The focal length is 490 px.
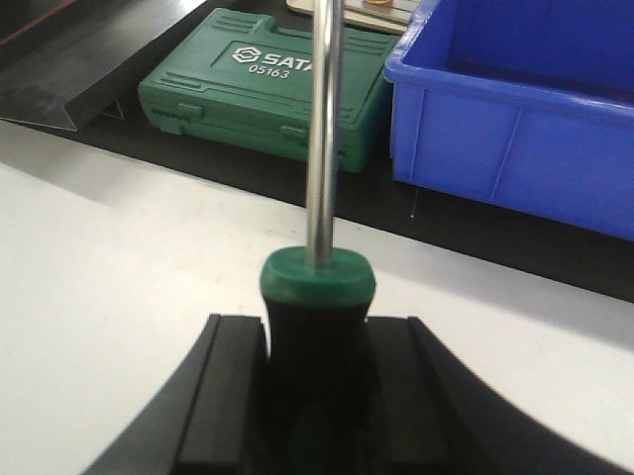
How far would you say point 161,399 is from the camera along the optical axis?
0.269 ft

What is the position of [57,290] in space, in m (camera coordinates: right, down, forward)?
(-0.313, 0.084, 0.597)

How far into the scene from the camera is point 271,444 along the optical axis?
95 millimetres

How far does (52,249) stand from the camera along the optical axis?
2.105 ft

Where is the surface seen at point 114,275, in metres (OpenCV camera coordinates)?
(-0.251, 0.068, 0.610)

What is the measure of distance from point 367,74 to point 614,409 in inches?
19.40

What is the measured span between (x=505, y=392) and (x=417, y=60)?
1.268 feet

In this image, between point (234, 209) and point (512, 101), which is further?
point (234, 209)

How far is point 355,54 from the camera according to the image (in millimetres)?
727

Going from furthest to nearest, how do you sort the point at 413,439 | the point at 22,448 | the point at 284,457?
the point at 22,448
the point at 284,457
the point at 413,439

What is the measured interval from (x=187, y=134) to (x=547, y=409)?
0.578 meters

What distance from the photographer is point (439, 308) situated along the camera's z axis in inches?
22.16

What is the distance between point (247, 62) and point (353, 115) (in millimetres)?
200

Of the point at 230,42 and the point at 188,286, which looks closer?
the point at 188,286

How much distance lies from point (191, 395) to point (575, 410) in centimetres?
50.6

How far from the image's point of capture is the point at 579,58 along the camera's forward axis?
0.746 m

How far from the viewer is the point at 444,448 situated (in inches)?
2.83

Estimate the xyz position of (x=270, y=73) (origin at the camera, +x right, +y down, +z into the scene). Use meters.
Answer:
(-0.067, -0.210, 0.702)

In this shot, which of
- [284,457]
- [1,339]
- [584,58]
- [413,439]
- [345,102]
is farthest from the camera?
[584,58]

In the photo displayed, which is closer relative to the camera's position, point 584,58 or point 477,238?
point 477,238

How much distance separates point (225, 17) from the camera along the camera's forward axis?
814mm

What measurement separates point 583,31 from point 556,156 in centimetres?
31.3

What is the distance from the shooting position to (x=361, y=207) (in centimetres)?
65.2
